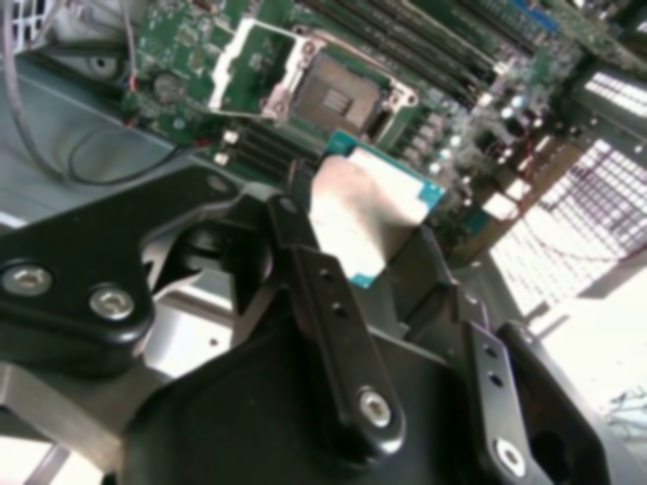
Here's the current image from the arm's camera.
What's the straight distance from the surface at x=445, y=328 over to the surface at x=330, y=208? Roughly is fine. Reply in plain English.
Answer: They're about 58 millimeters apart.
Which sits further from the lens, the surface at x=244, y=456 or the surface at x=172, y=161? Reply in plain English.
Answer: The surface at x=172, y=161 is the farther one.
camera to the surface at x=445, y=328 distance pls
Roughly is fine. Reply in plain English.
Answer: Around 112 millimeters.
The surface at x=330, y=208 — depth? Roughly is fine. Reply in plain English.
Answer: Looks like 144 millimeters.
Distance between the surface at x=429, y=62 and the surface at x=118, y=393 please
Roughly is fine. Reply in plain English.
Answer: Approximately 282 millimeters.
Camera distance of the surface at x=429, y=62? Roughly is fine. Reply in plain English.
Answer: About 277 millimeters.
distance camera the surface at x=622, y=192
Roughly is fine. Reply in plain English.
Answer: 239 millimeters or so.
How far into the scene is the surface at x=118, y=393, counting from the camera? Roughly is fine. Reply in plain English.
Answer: 61 millimeters.
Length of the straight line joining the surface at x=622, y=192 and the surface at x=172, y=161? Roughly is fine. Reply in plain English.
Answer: Just about 301 millimeters.
